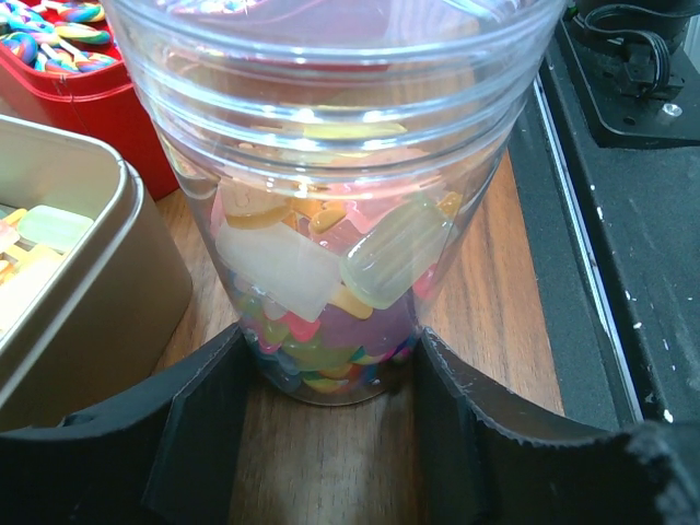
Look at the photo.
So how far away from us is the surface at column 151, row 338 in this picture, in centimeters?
14.0
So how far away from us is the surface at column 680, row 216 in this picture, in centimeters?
19.3
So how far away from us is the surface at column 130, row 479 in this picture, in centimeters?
6.2
